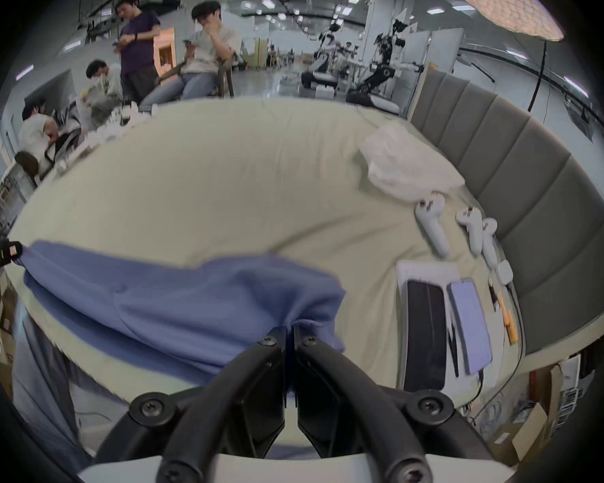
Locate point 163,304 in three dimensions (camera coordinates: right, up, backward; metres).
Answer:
(-0.138, -0.063, -0.154)

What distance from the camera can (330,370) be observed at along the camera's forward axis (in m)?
0.06

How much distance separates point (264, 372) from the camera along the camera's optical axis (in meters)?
0.06

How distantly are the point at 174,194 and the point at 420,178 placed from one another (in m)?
0.51

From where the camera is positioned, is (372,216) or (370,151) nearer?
(372,216)

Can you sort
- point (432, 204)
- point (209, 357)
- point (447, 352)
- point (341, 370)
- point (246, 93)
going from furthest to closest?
point (246, 93)
point (432, 204)
point (447, 352)
point (209, 357)
point (341, 370)

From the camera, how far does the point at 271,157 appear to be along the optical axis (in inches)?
15.96

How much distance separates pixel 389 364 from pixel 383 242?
0.19 m

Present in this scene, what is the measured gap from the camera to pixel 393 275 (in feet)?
0.86

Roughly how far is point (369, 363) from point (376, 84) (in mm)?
2791

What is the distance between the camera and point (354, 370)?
0.06 meters

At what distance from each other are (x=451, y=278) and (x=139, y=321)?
447 mm

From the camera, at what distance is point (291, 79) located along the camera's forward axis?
3552 millimetres

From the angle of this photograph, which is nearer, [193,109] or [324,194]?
[324,194]

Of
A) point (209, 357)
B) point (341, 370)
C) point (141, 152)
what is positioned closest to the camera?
point (341, 370)

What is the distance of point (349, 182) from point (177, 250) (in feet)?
1.12

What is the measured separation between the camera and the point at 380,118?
0.73 m

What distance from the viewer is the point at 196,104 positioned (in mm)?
676

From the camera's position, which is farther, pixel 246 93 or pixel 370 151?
pixel 246 93

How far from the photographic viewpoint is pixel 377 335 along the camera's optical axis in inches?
8.23

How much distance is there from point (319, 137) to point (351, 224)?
325mm

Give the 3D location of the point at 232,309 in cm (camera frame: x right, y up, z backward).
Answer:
(-6.2, -6.0, -15.9)

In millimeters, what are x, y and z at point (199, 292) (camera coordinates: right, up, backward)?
(-102, -51, -171)
